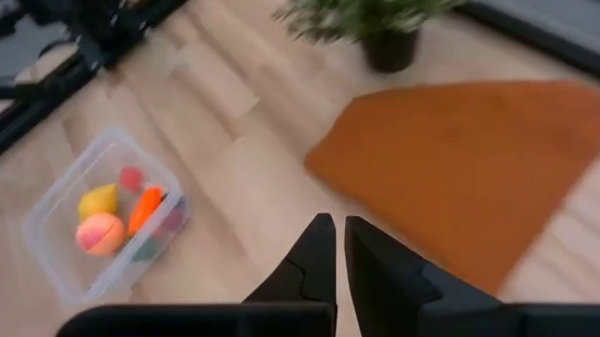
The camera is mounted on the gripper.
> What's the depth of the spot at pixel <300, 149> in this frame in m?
0.443 metres
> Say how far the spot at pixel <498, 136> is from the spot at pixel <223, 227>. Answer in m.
0.316 metres
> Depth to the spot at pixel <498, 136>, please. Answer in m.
0.367 metres
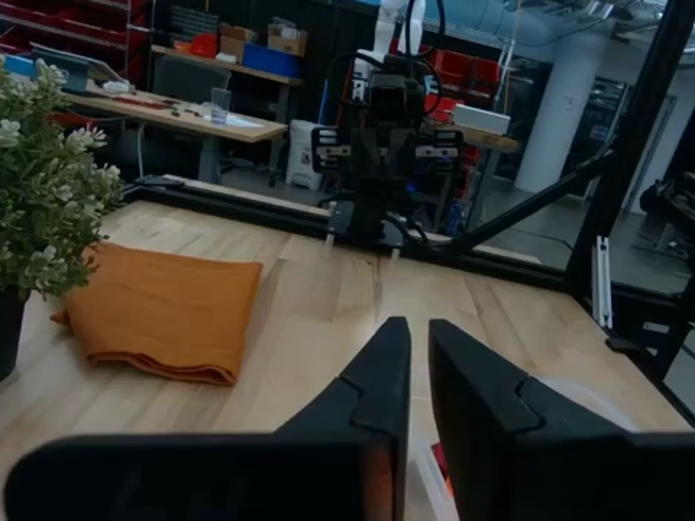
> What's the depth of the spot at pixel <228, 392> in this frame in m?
0.370 metres
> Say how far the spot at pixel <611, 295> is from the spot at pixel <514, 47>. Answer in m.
4.908 metres
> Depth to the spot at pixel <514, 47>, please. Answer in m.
4.846 metres
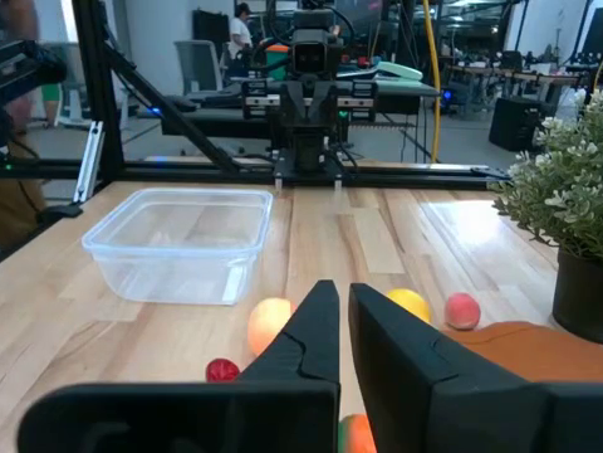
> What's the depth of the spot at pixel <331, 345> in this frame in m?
0.070 metres
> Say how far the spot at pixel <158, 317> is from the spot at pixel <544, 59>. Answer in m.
5.421 metres
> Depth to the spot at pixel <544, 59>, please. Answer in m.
4.564 metres
